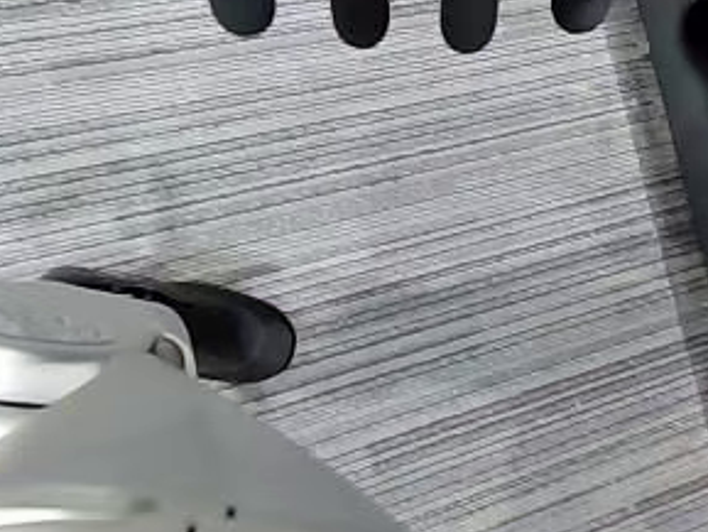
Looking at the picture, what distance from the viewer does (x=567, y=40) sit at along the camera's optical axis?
655 millimetres

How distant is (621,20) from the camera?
26.14 inches

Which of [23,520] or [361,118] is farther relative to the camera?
[361,118]

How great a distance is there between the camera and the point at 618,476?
2.176 feet

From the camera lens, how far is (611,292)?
0.663 metres

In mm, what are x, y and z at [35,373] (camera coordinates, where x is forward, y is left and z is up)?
(259, 97, -32)

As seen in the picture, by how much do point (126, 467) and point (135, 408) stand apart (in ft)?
0.107

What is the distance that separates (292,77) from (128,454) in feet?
1.626

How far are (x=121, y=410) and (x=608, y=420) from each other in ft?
1.849

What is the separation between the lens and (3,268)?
58.7cm

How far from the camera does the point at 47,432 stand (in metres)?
0.171

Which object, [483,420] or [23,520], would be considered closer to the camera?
[23,520]

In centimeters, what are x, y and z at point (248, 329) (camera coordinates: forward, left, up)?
(58.4, 7.5, -4.5)

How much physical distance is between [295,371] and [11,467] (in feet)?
1.525

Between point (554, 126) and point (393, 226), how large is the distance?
0.173 metres

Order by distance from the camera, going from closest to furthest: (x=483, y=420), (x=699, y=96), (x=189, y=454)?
1. (x=189, y=454)
2. (x=699, y=96)
3. (x=483, y=420)

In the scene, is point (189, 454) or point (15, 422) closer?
point (189, 454)

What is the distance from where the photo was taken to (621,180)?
2.179ft

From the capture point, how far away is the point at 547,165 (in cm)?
65.2

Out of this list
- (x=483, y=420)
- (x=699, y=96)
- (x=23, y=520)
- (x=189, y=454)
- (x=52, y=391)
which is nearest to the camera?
(x=23, y=520)

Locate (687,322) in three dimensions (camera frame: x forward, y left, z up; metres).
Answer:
(0.676, -0.308, -0.053)

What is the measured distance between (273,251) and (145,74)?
164mm

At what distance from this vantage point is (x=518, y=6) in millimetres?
648
